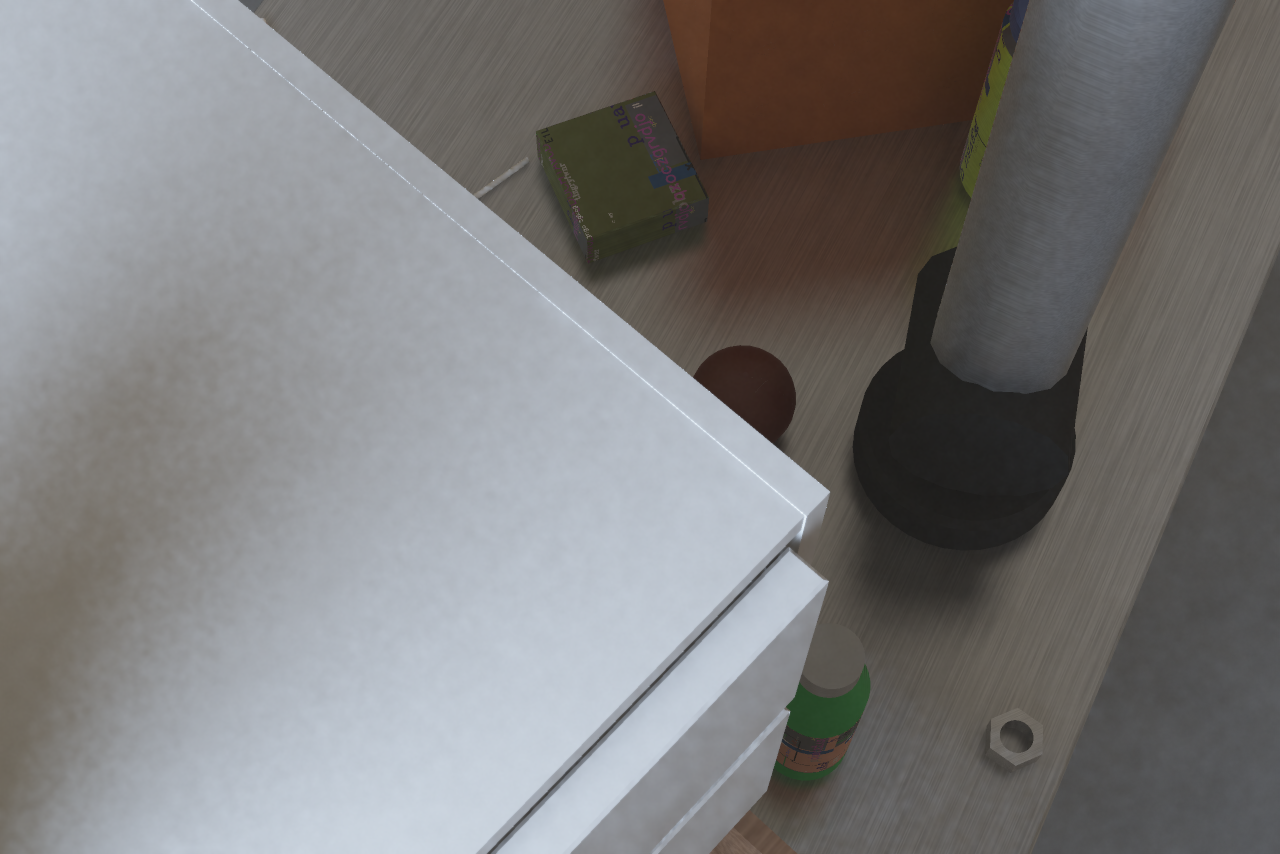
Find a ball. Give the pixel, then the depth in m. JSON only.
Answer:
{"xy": [751, 387], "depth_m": 0.921}

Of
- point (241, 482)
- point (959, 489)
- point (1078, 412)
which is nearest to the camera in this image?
point (241, 482)

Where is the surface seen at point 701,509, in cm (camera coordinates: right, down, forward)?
(1.4, 1.8, 39.6)

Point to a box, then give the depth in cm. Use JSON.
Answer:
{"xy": [622, 176], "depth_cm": 101.0}

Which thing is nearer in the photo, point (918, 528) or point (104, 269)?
point (104, 269)

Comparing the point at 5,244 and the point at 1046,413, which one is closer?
the point at 5,244

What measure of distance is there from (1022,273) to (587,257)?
33.2cm

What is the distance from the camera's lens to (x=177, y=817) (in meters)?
0.366

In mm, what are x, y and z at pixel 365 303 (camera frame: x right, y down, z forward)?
(-64, -29, 417)

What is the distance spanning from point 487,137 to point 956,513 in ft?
1.168

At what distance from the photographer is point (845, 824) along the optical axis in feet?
2.892

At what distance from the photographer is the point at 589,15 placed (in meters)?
1.091

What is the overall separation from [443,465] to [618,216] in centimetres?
61.2

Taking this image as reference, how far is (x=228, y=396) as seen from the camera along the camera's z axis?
1.334 feet

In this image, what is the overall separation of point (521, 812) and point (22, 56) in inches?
8.94

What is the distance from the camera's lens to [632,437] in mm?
403

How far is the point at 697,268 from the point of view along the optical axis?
101.6 centimetres

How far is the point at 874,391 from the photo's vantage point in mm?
944

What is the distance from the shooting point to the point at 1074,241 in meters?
0.708
